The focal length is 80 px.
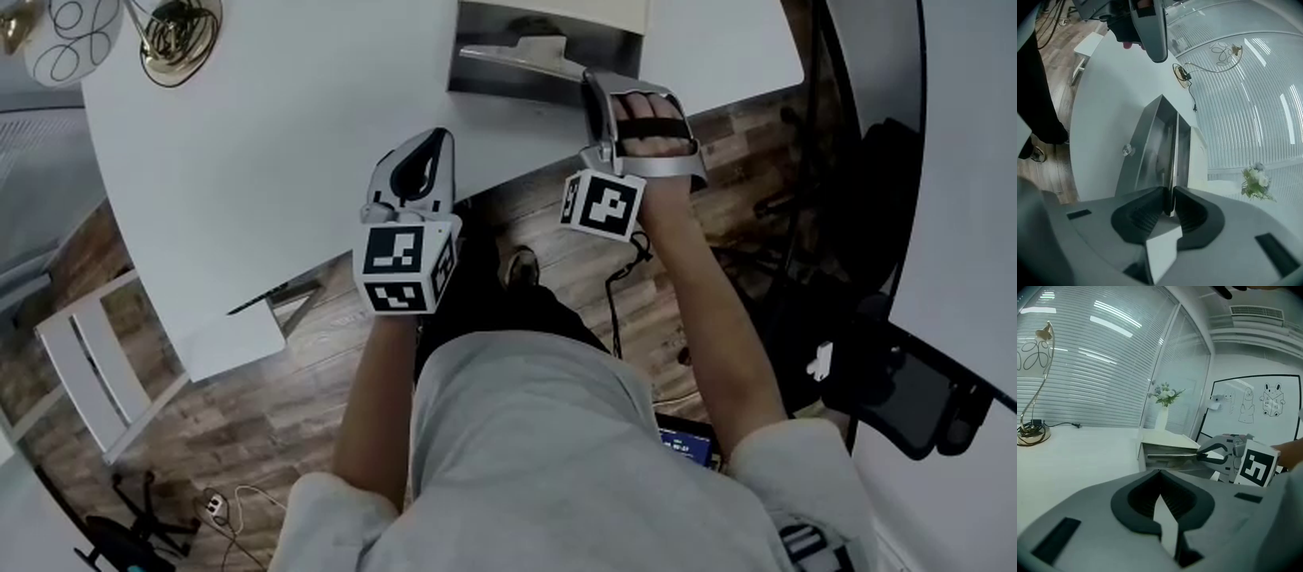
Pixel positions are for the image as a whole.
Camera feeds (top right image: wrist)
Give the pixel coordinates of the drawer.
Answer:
(1148,154)

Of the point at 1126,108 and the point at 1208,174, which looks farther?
the point at 1208,174

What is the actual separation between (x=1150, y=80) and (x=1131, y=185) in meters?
0.282

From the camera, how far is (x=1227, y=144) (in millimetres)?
437

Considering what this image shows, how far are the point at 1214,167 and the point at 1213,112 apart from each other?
0.381 meters

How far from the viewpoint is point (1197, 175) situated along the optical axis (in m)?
0.203

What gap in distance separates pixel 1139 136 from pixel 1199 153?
17.9 cm

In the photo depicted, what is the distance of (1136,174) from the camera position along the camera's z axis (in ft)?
0.356

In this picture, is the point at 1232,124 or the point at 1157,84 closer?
the point at 1157,84

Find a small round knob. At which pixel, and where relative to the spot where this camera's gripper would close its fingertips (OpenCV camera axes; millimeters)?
(1126, 149), offset (-52, -45, 12)

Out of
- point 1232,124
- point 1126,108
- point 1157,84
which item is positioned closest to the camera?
point 1126,108

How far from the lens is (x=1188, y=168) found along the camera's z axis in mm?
176

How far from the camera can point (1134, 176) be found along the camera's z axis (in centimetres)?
10.8

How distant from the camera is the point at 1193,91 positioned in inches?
22.53

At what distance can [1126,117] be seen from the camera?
0.521 ft

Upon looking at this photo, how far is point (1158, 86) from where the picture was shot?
0.262 metres

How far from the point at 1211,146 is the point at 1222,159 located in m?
0.114

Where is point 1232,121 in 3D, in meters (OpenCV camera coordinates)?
(0.456, -0.139, 0.412)

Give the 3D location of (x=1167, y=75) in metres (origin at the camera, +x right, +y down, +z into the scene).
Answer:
(0.032, -0.324, 0.338)
